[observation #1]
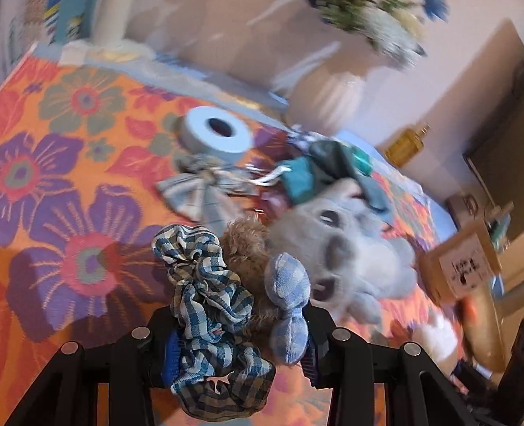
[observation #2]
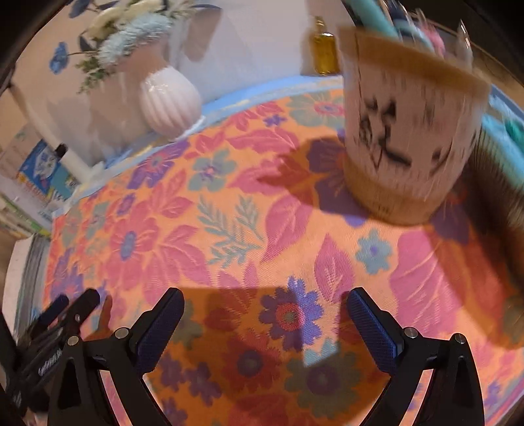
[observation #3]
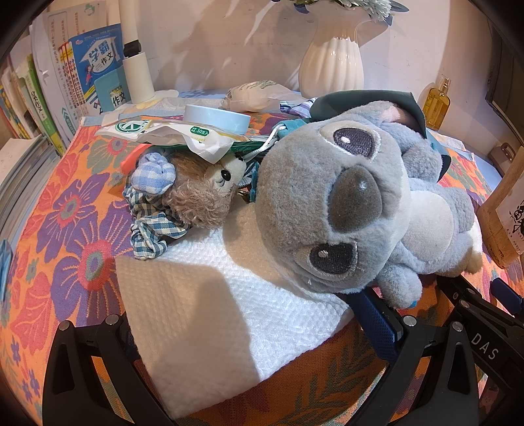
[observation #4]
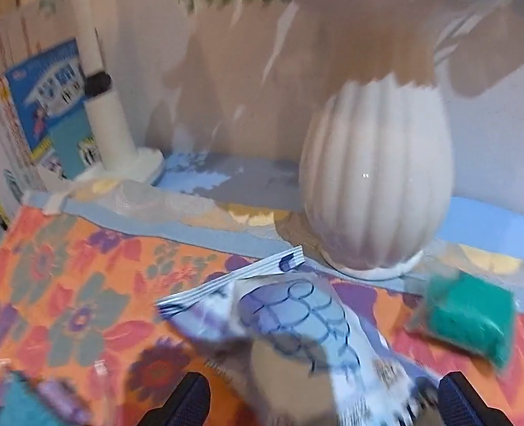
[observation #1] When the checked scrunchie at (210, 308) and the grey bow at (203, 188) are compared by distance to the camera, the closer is the checked scrunchie.
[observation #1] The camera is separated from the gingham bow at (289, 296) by 8.0 cm.
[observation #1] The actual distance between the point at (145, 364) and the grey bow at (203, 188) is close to 13.2 cm.
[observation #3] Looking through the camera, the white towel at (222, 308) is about 8.7 cm away.
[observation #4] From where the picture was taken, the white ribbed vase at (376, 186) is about 14.5 cm away.
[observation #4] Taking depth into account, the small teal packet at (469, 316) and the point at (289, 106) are 25.4 cm apart.
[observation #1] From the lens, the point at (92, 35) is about 23.0 cm away.
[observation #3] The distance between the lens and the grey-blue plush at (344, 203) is 6.0 cm.
